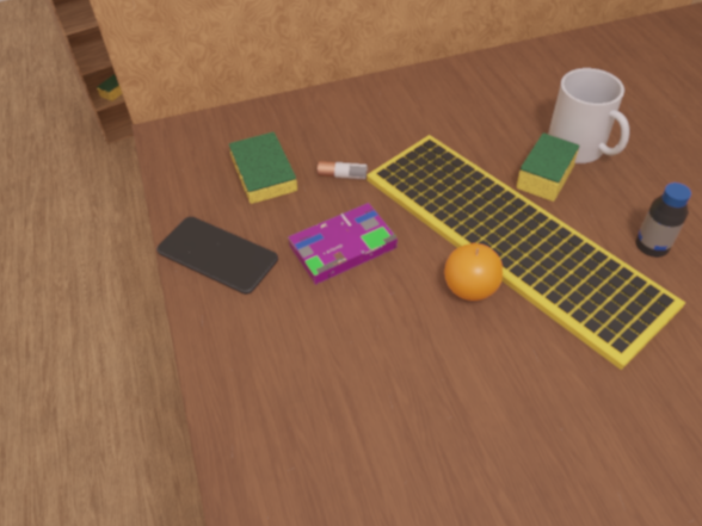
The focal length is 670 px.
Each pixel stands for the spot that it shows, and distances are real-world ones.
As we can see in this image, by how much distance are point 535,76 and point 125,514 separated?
1.285 m

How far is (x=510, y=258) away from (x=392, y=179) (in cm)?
20.9

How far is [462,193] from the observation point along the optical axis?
3.077 feet

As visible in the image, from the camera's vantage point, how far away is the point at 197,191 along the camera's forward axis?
98.1cm

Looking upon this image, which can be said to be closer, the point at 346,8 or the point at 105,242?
the point at 346,8

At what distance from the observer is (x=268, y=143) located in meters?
1.002

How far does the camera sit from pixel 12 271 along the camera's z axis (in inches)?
79.55

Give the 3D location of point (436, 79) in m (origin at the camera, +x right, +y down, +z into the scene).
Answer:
(0.145, -0.313, 1.139)

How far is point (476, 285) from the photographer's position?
797 millimetres

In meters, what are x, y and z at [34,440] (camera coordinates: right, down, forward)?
(-0.782, 0.439, 1.669)

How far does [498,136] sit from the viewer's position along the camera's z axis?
1040 millimetres

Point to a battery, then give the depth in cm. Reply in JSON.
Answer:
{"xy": [342, 169], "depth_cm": 97.5}

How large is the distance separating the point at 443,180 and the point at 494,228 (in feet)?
0.361

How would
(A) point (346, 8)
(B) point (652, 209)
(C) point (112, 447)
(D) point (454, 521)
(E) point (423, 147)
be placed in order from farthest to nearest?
(C) point (112, 447)
(A) point (346, 8)
(E) point (423, 147)
(B) point (652, 209)
(D) point (454, 521)

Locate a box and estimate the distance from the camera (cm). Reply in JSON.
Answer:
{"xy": [343, 242], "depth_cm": 88.0}

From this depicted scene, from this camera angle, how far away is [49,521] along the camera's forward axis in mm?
1540

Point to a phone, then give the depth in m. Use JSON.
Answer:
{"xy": [217, 254], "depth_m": 0.891}

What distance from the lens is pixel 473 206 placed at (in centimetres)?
92.1

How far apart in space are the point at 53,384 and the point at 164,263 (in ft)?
3.512

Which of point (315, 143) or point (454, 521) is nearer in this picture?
point (454, 521)

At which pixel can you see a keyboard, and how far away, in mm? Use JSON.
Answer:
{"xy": [530, 249], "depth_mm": 871}
